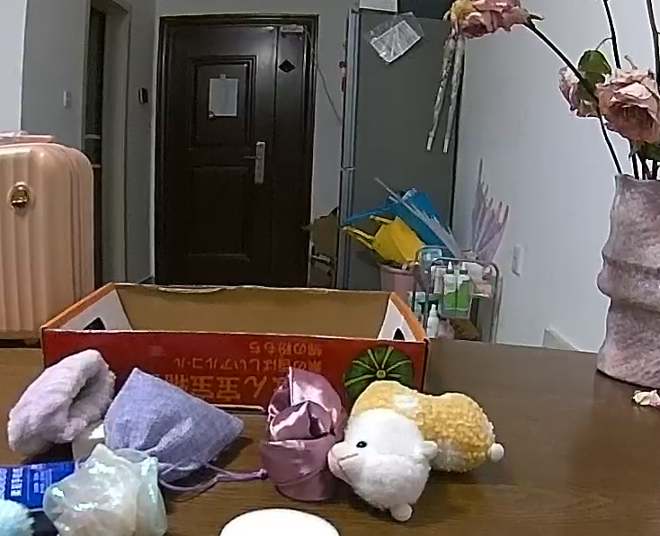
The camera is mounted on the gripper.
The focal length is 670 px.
- Which is the more distant of point (x=236, y=497) and point (x=411, y=97)?
= point (x=411, y=97)
- I need to know if point (x=418, y=270) is closer than 1.4 m to the camera. (Y/N)
= N
- depth from camera for point (x=394, y=523)
Answer in m.
= 0.39
